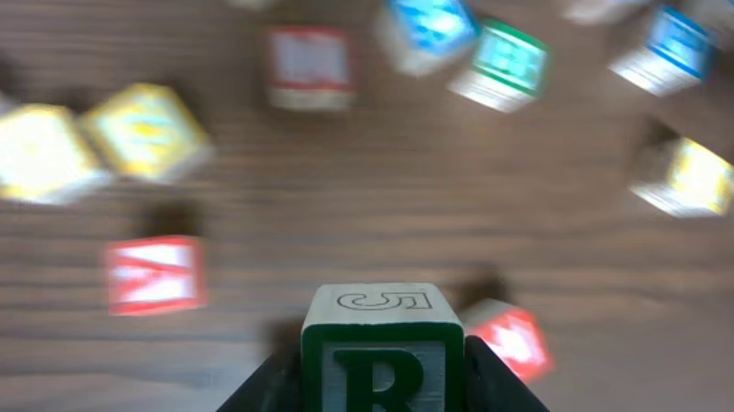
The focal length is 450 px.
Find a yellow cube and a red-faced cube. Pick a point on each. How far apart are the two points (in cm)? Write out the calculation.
Yellow cube: at (147, 133), depth ≈ 18.5 cm
Red-faced cube: at (154, 265), depth ≈ 18.2 cm
Difference in the image plane ≈ 5.5 cm
Depth difference = 18.5 − 18.2 = 0.3 cm
Straight-line distance = √(difference in the image plane² + depth difference²) = √(5.5² + 0.3²) = 5.5 cm
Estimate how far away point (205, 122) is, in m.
0.22
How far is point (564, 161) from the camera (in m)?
0.26
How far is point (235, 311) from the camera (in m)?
0.22
